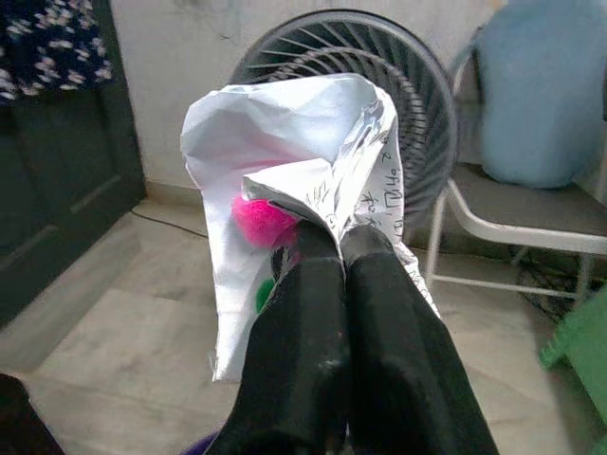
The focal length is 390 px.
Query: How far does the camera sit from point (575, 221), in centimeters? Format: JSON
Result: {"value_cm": 83.4}
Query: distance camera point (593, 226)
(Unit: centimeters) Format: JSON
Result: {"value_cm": 82.5}
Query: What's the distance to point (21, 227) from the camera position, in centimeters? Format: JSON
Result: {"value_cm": 93.3}
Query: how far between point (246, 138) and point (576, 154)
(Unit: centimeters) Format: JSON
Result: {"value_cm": 106.8}
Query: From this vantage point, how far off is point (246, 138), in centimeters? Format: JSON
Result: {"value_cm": 11.7}
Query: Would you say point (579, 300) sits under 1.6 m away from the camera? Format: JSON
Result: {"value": true}
